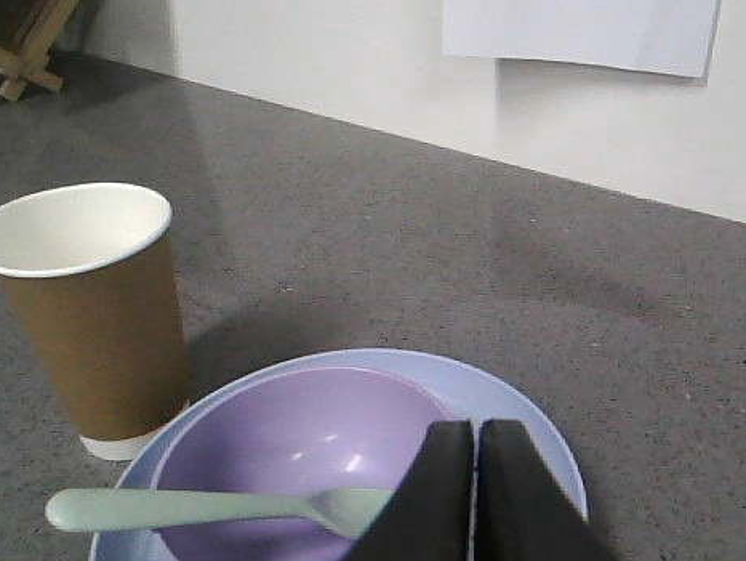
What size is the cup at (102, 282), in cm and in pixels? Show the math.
True size ≈ 13.4 cm
Opposite edges: (49, 190), (177, 411)
Size in pixels = √((177 - 49)² + (411 - 190)²) = 255 px
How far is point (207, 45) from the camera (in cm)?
91.4
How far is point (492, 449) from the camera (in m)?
0.105
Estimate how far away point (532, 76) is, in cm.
70.5
